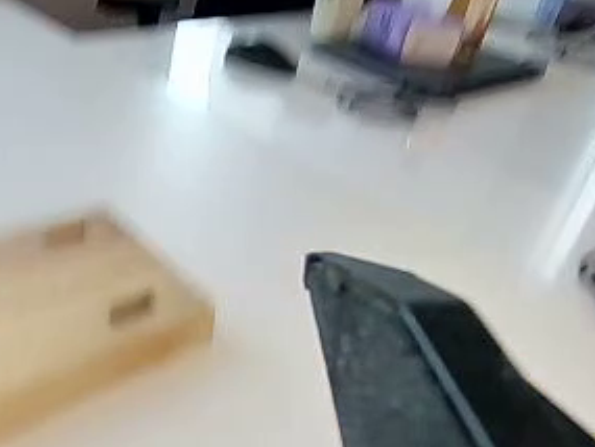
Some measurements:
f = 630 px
- Who's closer to the camera, pixel x=332, y=30 or pixel x=243, y=111?
A: pixel x=243, y=111
B: pixel x=332, y=30
- A
- Does the gap between the lens and pixel x=105, y=245 exceed 20 cm?
A: No
B: Yes
- B
- Please estimate how far pixel x=97, y=260 lies from pixel x=105, y=245. Measure in centimetres. Roughly is fine.
- 2 cm.
- Find the real distance, not the image one, between pixel x=172, y=147 and pixel x=406, y=59.
A: 102 cm
B: 48 cm
C: 218 cm
D: 467 cm
- B
